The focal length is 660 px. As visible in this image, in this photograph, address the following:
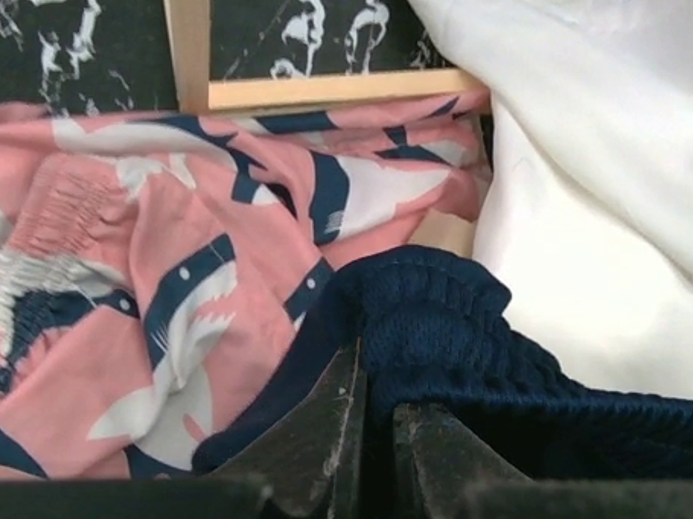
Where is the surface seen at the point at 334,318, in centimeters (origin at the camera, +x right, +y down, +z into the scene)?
(-0.2, 1.3, 14.6)

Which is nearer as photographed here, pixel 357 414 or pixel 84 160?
pixel 357 414

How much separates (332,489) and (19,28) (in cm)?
36.7

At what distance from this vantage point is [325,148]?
35.9 cm

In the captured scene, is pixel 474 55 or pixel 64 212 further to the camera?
pixel 474 55

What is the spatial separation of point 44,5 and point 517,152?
264 mm

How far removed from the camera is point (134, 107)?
36.2 cm

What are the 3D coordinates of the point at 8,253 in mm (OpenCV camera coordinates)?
(-129, -2, 260)

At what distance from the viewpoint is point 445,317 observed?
0.130m

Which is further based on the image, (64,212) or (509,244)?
(509,244)

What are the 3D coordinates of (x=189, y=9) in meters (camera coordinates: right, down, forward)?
(-0.055, -0.089, 0.241)

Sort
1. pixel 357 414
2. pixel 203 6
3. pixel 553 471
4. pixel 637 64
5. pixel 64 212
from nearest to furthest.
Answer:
pixel 357 414, pixel 553 471, pixel 203 6, pixel 64 212, pixel 637 64

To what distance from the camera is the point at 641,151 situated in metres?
0.315

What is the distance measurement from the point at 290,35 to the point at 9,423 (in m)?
0.258

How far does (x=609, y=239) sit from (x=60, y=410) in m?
0.256

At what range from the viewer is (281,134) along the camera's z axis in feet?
1.126

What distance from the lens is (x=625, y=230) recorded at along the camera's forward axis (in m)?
0.320

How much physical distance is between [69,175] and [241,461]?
0.214 m

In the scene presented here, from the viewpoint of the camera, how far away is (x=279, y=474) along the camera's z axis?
0.262 ft

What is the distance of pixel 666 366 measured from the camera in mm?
308

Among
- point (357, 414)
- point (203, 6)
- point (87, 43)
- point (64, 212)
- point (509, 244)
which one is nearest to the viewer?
point (357, 414)

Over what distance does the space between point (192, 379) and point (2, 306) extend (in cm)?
7.8

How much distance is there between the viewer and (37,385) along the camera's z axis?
0.251 metres
